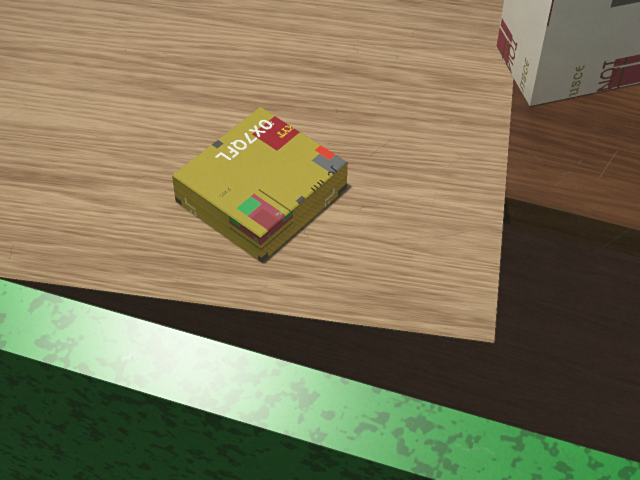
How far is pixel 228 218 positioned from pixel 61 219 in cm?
11.0

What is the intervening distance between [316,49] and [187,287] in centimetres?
22.5

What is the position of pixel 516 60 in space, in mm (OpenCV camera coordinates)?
(135, -124, 791)

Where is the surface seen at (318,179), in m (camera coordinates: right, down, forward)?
(-0.001, -0.037, 0.708)

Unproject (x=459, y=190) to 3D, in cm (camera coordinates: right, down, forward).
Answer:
(9.0, -3.2, 73.8)

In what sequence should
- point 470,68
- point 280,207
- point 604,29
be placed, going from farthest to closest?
point 470,68
point 604,29
point 280,207

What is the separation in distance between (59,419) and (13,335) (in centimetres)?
3.2

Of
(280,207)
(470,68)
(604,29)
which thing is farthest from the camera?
(470,68)

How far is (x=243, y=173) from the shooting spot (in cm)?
71.0

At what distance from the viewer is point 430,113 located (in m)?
0.781

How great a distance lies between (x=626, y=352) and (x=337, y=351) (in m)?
0.364

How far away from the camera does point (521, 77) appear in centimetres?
78.9

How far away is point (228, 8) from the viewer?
84.8 centimetres

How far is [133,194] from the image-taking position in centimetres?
73.3

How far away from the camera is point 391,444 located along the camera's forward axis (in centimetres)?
27.9

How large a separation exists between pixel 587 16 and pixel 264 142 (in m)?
0.222

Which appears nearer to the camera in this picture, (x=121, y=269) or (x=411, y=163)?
(x=121, y=269)

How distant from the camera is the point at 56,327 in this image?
30.0 centimetres

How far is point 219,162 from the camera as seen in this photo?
2.349ft

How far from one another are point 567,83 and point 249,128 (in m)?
0.220

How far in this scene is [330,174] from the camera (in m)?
0.711

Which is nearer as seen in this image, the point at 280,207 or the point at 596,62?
the point at 280,207
